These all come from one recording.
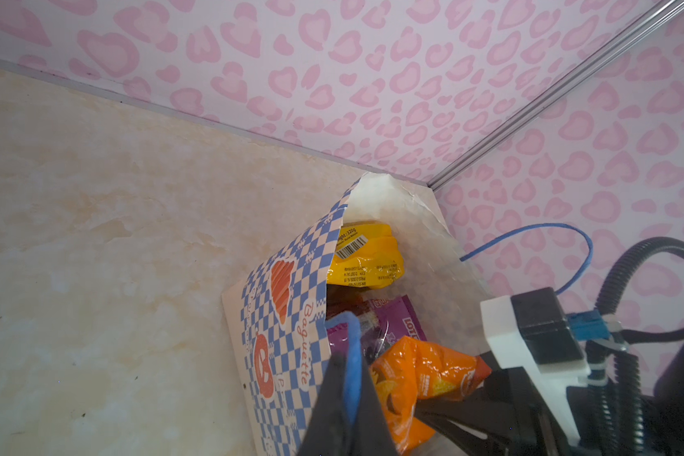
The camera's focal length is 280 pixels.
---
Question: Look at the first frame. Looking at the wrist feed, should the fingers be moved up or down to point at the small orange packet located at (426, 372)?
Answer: Down.

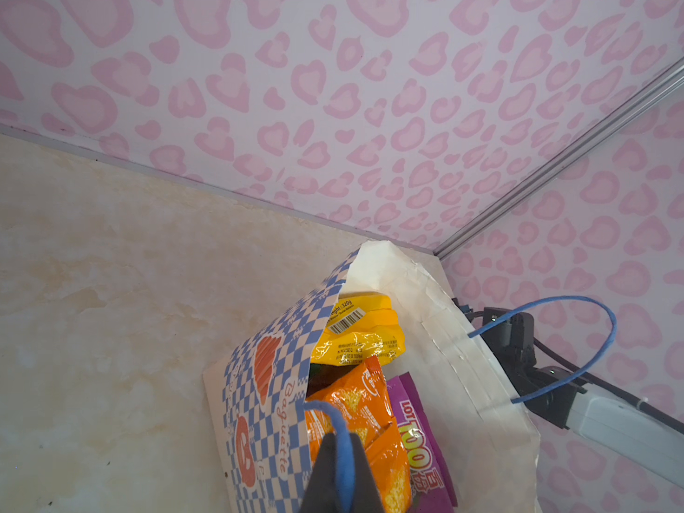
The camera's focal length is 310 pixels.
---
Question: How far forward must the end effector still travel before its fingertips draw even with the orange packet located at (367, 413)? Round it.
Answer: 14 cm.

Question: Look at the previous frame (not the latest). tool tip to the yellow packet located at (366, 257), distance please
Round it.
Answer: 23 cm.

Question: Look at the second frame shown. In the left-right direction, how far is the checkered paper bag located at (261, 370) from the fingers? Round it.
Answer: Left 6 cm.

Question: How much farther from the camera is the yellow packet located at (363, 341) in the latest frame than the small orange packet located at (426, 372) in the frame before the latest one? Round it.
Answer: 10 cm.

